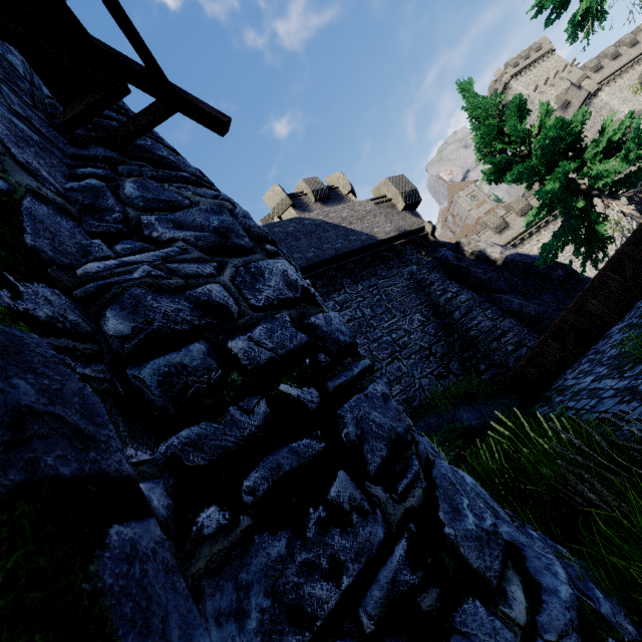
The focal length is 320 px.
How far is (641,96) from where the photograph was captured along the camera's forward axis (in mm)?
41625

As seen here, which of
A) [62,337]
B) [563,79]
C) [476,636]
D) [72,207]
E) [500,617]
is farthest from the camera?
[563,79]

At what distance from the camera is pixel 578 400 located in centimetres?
650

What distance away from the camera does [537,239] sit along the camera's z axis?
1240 inches

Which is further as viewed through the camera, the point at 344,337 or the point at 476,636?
the point at 344,337

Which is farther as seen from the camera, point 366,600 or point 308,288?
point 308,288

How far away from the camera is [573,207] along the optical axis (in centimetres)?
1227

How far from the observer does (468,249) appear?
16.6 meters

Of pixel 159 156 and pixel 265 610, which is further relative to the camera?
pixel 159 156

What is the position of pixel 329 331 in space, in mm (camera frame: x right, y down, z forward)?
(60, 75, 2275)

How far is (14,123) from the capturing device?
83.5 inches

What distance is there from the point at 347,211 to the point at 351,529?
14850mm

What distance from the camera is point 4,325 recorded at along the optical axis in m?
0.96

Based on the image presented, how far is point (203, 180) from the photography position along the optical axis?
3.58 m

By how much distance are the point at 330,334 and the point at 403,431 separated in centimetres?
79

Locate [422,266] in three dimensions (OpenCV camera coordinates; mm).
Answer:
(4805, -2580, 15148)

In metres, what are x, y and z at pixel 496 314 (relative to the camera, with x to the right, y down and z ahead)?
(6.88, -0.26, 12.62)

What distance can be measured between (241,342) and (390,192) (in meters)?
16.4

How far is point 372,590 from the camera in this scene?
135 cm

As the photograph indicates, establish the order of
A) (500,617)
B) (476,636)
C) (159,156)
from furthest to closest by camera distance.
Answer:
(159,156), (500,617), (476,636)

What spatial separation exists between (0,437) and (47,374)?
214 millimetres

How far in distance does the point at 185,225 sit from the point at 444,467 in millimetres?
2433

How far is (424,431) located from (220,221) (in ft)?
31.0
